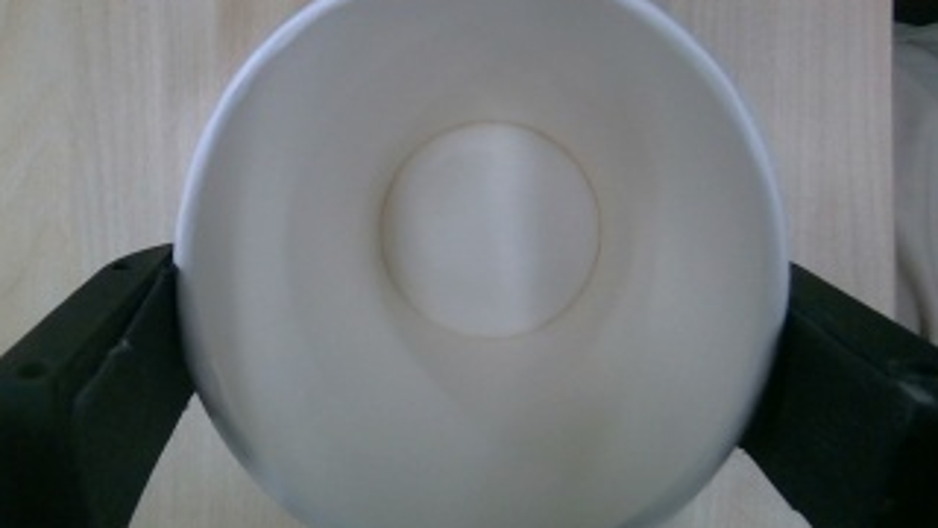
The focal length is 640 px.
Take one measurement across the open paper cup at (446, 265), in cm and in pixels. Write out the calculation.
Physical size ≈ 7.3 cm
Opposite edges: (180, 265), (784, 265)
Size in pixels = 784 − 180 = 604 px
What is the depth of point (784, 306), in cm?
7.5
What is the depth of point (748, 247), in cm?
7.8
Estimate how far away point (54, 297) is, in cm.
18.0
